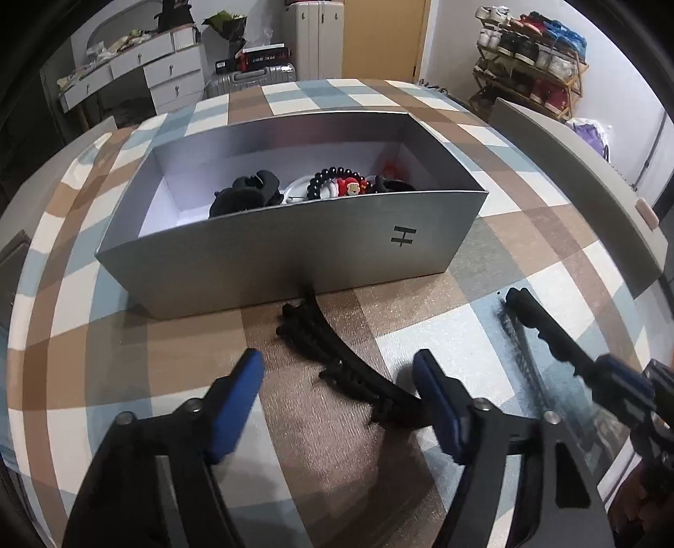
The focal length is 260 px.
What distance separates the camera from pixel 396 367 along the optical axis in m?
0.123

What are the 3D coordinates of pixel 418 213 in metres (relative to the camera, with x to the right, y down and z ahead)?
(0.035, -0.032, 0.104)

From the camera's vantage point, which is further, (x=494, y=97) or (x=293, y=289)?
(x=494, y=97)

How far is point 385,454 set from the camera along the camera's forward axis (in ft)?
0.328

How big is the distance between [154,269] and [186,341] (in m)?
0.048

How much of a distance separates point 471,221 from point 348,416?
0.366ft

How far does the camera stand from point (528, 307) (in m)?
0.123

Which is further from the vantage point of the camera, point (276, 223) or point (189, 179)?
point (189, 179)

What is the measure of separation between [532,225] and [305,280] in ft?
0.712

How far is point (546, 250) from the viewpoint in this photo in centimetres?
17.4

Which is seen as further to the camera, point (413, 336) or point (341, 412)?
point (413, 336)

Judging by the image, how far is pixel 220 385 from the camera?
81 millimetres

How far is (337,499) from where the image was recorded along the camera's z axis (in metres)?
0.088

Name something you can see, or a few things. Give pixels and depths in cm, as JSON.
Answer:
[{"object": "silver box", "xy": [274, 257], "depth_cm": 10.8}]

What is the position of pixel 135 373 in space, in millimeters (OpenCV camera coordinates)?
(-117, 49, 110)

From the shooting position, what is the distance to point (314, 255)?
0.372 ft

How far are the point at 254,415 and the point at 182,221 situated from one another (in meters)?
0.147

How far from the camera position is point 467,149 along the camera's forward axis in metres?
0.255
